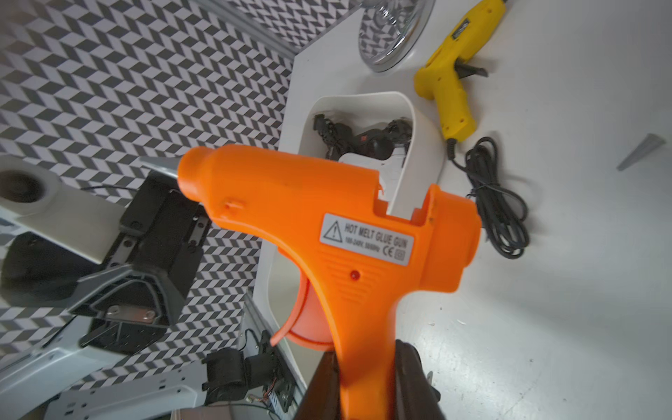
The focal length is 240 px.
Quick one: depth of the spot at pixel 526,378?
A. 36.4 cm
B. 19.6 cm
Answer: B. 19.6 cm
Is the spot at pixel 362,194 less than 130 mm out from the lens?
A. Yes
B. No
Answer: A. Yes
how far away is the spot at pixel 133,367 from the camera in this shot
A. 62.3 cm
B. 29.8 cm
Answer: A. 62.3 cm
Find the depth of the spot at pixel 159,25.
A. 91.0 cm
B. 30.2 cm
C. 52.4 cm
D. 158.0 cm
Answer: C. 52.4 cm
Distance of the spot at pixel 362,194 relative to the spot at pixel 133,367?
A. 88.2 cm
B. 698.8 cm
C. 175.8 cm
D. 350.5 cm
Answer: A. 88.2 cm
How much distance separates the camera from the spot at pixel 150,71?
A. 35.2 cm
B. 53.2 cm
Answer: B. 53.2 cm
